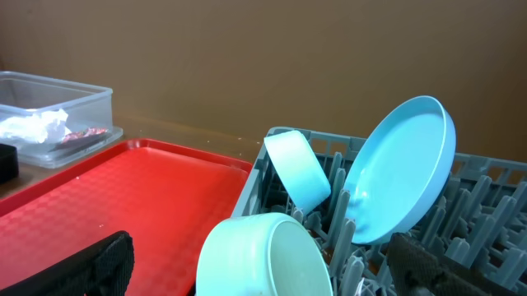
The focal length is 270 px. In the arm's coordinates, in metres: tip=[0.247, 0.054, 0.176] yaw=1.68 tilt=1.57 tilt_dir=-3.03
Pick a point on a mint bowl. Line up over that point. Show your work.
Mint bowl: pixel (272, 246)
Spot straight below the gripper: below the image
Gap right in the image ≈ 0.013 m
Gap up in the image ≈ 0.060 m
Image right, in the arm's axes = (cos(yaw), sin(yaw)) = (cos(1.68), sin(1.68)) = (-0.109, 0.994)
Image up, in the arm's axes = (-sin(yaw), cos(yaw)) = (-0.994, -0.109)
Move = gap right * image right + gap up * image up = 0.013 * (-0.109, 0.994) + 0.060 * (-0.994, -0.109) = (-0.061, 0.006) m
Target = tip + move = (0.247, 0.054) + (-0.061, 0.006) = (0.186, 0.060) m
Length of the move = sqrt((-0.061)^2 + 0.006^2) = 0.061 m
Lined up already (within 0.02 m)? 0.061 >= 0.02, so no
